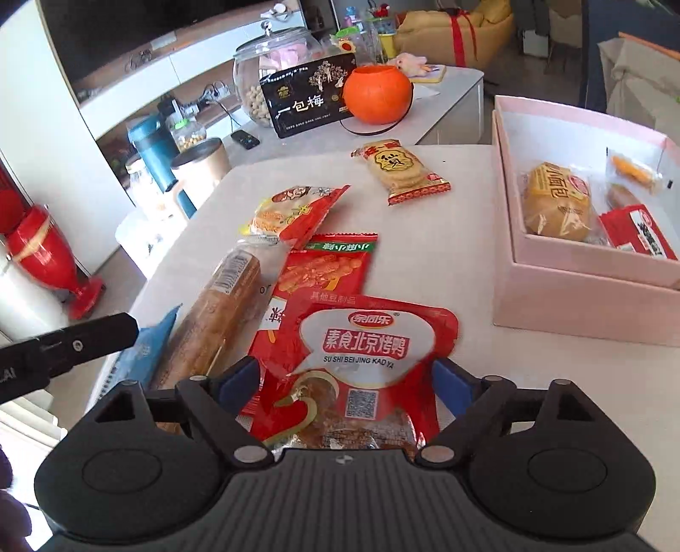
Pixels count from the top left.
The additional distance from the camera to the rice-cracker pack at (399,170), beyond the bread pack at (556,199), is 7.3cm.
The distance from the camera to the yellow-red packet at (289,212) minus the distance to the long brown biscuit pack at (212,318) comes out to 6.9cm.
From the viewpoint of this photo, the red-and-white roast-duck packet at (361,361) is 14.2cm away.
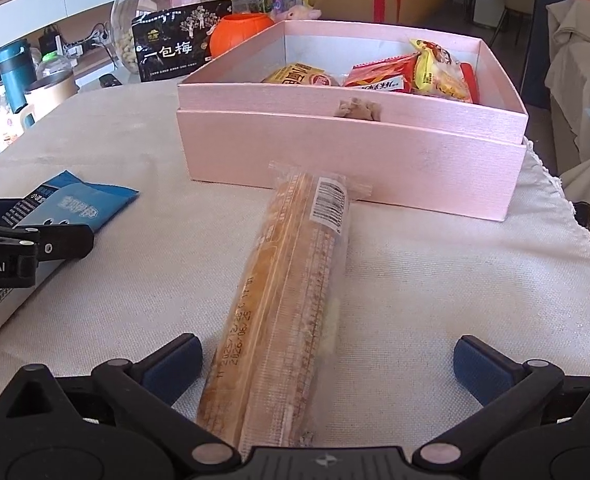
The additional distance from the camera to the open pink box at (347,147), beyond pixel (480,445), is 14.3cm.
The distance from the camera to pixel (204,60) minus the distance to pixel (74,90) comes out to 29.4cm.
From the viewpoint of this photo, pixel (361,370) is 14.0cm away.
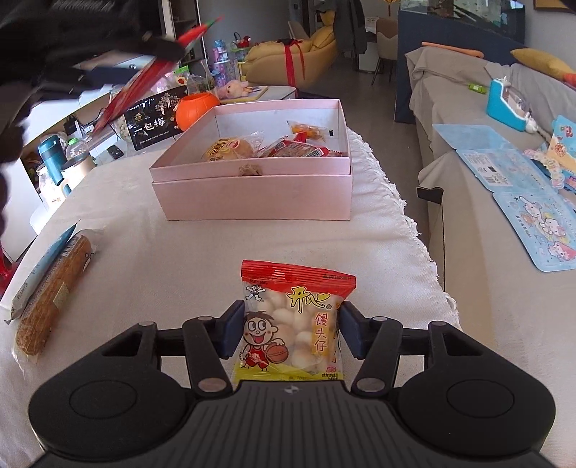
The additional distance from the camera to the orange-filled pkt at (306,130), beyond pixel (280,414), is 30.4cm.
The distance from the camera to pixel (447,192) minus the distance to the white tablecloth at (179,251) comes out to 37.0cm.
From the viewpoint of this photo, pixel (244,178) is 22.8cm away.
